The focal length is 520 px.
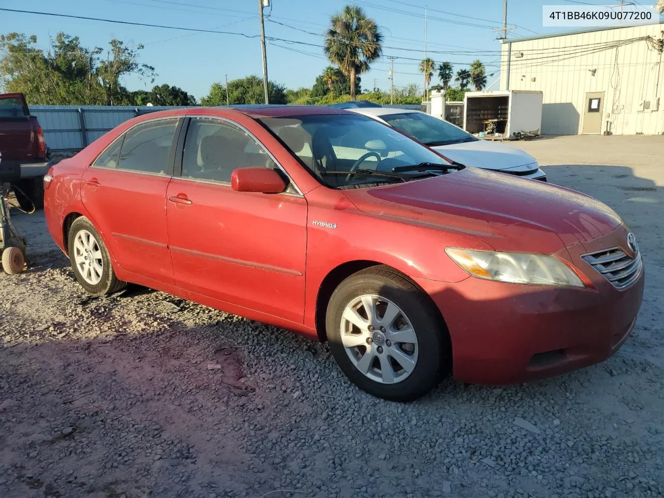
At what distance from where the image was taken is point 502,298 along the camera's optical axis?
2.56 m

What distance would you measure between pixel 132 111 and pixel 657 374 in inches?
944

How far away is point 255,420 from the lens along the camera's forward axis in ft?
9.38

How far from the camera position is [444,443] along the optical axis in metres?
2.63

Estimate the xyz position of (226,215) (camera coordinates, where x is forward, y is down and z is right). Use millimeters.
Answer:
(3486, -226, -702)

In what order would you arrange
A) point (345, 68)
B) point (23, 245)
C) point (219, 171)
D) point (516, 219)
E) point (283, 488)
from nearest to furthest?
point (283, 488), point (516, 219), point (219, 171), point (23, 245), point (345, 68)

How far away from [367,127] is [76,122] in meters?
21.1

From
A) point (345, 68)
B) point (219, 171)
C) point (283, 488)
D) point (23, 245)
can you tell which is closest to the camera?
point (283, 488)

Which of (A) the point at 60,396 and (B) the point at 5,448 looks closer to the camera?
(B) the point at 5,448

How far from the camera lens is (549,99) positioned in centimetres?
3469

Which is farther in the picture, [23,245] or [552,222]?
[23,245]

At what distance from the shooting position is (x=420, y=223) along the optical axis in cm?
276

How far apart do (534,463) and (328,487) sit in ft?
3.20

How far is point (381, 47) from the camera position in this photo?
144ft

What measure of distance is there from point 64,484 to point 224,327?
1801 millimetres

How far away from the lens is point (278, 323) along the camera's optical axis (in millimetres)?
3432

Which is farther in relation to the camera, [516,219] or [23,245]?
[23,245]

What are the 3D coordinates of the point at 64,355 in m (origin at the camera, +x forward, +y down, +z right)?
(3.66, 0.74, -1.87)

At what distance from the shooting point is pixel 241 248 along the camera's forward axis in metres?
3.42

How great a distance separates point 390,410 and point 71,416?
5.82 ft

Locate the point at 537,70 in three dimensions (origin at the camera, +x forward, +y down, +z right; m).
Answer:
(35.25, -11.98, 13.83)

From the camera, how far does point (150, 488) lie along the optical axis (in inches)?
92.3

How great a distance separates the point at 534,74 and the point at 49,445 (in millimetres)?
38257
